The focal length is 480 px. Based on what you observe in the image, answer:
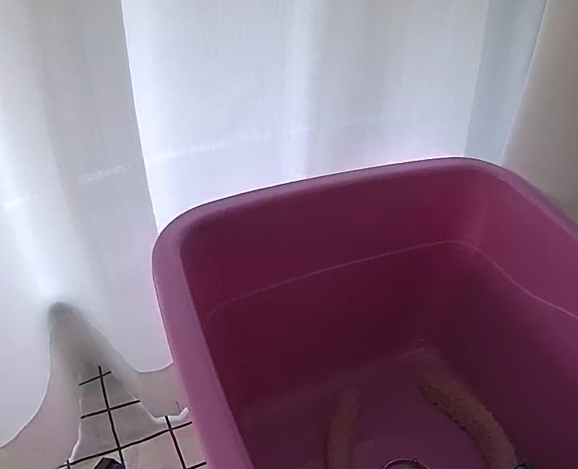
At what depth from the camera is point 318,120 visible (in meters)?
0.31

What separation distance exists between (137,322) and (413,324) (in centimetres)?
22.9

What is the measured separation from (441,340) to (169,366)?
23.3 cm

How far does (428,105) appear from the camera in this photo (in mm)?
307

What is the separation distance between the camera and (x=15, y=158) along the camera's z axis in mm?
260

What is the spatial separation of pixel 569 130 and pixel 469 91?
74mm

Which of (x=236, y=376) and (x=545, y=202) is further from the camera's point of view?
(x=236, y=376)

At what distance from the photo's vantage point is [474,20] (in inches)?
10.79

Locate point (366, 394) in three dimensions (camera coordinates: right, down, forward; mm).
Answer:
(66, 135, 383)

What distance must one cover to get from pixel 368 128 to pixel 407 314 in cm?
16.2

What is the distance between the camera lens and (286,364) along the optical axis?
0.36 meters

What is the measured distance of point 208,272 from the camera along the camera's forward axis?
277mm

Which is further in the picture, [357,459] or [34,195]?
[357,459]

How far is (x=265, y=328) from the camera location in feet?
1.07

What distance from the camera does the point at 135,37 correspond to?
0.808ft

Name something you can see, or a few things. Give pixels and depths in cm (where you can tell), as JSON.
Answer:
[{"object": "pink plastic tub", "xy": [196, 310]}, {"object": "fuzzy beige headband", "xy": [463, 406], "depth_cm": 35.5}]

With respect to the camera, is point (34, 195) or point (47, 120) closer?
point (47, 120)

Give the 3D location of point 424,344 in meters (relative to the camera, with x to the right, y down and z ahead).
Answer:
(0.121, 0.096, 0.404)
